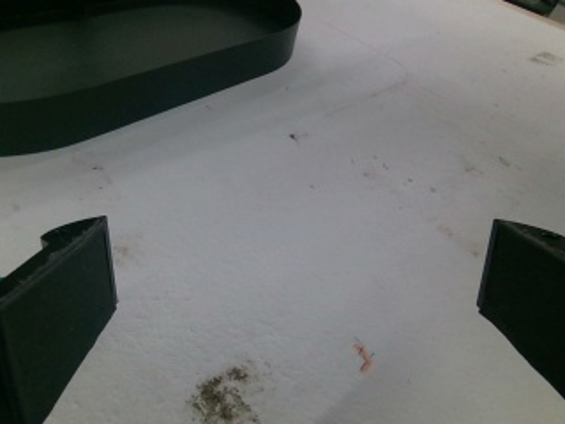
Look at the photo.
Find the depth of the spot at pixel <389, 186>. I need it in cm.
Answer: It's about 22.5cm away.
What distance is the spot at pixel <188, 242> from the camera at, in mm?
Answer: Roughly 170mm.
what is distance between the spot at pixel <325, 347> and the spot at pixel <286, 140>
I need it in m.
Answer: It's about 0.130m.
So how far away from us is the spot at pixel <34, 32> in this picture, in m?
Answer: Roughly 0.263m from the viewpoint.
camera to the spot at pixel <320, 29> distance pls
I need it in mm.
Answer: 367mm, roughly.
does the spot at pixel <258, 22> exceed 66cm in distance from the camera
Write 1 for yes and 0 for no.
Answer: 0
